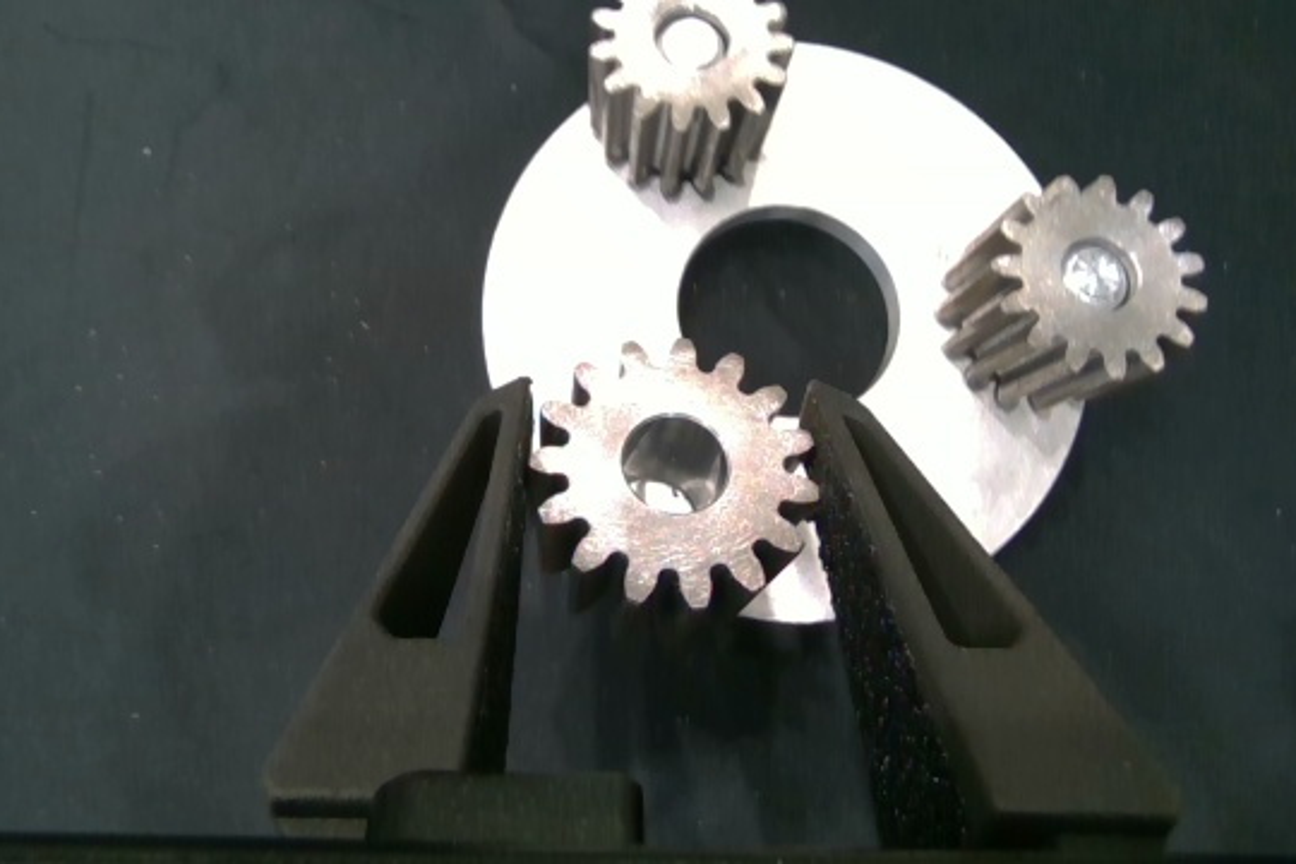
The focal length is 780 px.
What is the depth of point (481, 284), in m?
0.185
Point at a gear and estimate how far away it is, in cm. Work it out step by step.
Position in the image: (1066, 298)
Opposite edges: (1021, 200), (1114, 387)
Size in the image = √((1114 - 1021)² + (387 - 200)²) = 209 px
Physical size ≈ 4.1 cm
Distance from the camera = focal length × physical size / size in the image = 780 × 4.1 / 209 = 15.3 cm
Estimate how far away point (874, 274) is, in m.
0.188
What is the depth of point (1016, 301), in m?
0.150
